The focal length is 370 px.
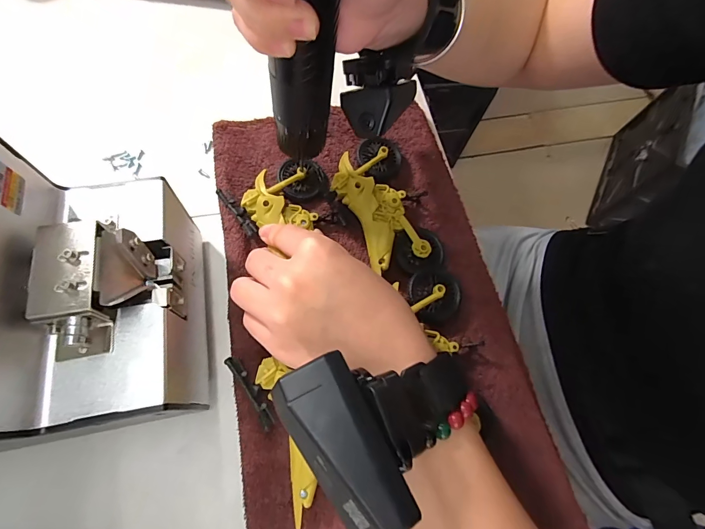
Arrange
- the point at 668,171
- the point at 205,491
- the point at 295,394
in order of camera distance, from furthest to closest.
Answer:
the point at 668,171
the point at 205,491
the point at 295,394

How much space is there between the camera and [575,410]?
359mm

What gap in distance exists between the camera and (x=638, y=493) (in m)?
0.349

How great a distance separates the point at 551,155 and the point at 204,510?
1407 millimetres

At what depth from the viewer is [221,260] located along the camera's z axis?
28.2cm

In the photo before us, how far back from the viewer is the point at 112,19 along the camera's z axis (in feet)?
1.191

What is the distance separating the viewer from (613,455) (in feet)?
1.127

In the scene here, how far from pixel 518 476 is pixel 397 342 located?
0.128 metres

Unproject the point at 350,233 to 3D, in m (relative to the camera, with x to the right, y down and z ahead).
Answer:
(-0.003, -0.025, 0.289)

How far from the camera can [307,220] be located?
0.273m

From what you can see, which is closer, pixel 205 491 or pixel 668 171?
pixel 205 491

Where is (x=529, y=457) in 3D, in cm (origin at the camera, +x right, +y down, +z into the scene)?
(11.1, 12.1, 24.6)

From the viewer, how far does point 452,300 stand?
0.266 metres

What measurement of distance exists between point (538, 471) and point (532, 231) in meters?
0.322

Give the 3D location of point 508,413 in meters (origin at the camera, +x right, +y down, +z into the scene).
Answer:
(0.101, 0.096, 0.253)

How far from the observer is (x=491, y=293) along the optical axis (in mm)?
283

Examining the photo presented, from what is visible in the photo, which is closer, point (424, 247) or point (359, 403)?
point (359, 403)

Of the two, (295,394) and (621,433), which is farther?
(621,433)

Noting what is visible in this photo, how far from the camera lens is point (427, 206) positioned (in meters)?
0.303

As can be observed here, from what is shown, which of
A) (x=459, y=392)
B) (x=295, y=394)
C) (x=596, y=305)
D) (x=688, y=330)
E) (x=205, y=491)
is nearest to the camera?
(x=295, y=394)

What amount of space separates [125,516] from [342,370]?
0.171 m

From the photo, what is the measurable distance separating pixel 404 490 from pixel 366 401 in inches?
1.34

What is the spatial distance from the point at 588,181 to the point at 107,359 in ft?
4.913
